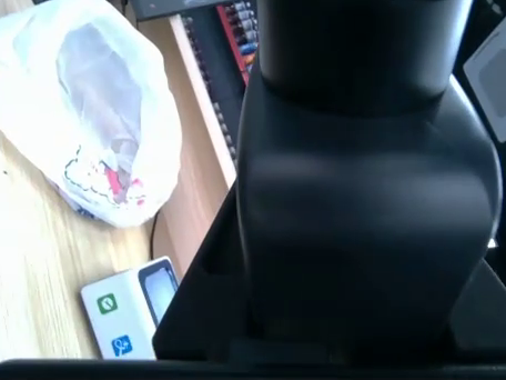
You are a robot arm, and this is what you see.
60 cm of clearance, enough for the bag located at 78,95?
Yes
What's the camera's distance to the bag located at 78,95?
It's 55.8 cm away.
